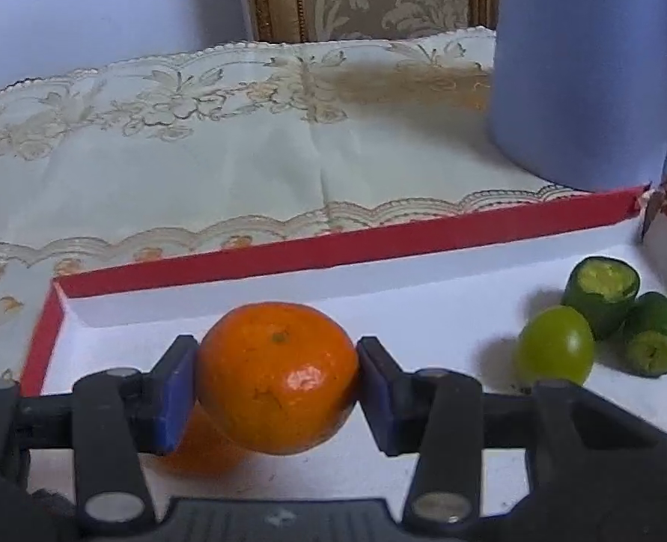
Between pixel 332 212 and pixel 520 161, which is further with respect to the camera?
pixel 520 161

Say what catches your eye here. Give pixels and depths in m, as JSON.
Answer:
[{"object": "round green fruit", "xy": [555, 346], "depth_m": 0.207}, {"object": "orange mandarin", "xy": [278, 368], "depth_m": 0.128}, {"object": "red tray", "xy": [334, 252], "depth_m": 0.260}]

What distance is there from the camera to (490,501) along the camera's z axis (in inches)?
7.45

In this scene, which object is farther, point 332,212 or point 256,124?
point 256,124

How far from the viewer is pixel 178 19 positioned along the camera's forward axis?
78.8cm

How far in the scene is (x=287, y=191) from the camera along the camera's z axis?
0.346 metres

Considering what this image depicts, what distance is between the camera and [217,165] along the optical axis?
1.228 ft

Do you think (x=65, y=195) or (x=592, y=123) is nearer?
(x=592, y=123)

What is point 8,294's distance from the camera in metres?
0.286

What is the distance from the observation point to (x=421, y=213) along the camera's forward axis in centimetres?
32.4

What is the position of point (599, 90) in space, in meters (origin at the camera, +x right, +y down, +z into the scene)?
(0.158, -0.100, 0.289)

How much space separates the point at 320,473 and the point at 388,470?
2.6cm

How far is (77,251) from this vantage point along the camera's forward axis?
31.4 centimetres

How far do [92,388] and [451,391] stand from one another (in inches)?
2.56

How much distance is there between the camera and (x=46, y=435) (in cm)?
8.9

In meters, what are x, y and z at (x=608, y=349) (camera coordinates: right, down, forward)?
(0.128, 0.039, 0.236)

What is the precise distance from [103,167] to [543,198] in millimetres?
308

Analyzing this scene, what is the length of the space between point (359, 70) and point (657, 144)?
0.272 metres
